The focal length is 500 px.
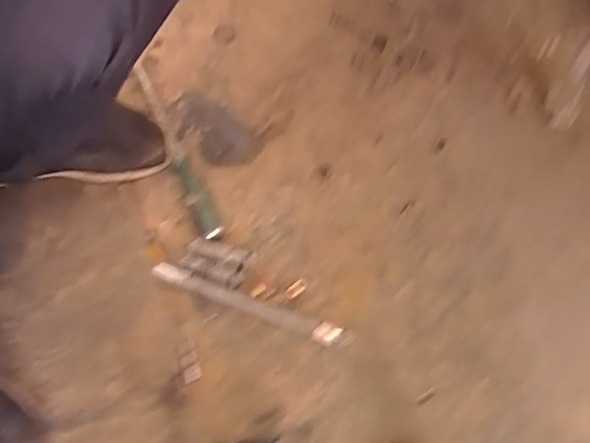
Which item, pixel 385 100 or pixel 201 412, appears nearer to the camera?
pixel 201 412

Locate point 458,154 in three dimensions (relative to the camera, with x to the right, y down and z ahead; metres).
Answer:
(0.206, -0.085, 0.628)

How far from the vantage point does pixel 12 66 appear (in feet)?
0.945

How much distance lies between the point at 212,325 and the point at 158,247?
0.118 metres

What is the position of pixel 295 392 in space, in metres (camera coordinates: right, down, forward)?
(0.000, 0.196, 0.572)

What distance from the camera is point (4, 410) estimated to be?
0.523 meters

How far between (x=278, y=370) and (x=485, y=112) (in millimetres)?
414

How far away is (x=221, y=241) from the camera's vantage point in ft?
2.000

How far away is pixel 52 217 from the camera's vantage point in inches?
24.17

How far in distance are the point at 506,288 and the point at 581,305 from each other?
7.6 centimetres

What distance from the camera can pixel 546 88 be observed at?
63.9cm

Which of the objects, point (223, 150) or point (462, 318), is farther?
point (223, 150)

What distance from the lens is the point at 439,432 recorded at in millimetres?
547

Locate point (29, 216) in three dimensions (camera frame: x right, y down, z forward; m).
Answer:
(-0.327, -0.006, 0.613)

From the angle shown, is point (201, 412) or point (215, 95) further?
point (215, 95)

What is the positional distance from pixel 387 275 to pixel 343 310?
68 millimetres

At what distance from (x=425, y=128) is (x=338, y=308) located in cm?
25.7

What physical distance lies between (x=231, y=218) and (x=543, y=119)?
0.416 metres

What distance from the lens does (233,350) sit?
588mm

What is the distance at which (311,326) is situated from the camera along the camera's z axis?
0.580 meters

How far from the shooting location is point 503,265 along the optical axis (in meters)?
0.582
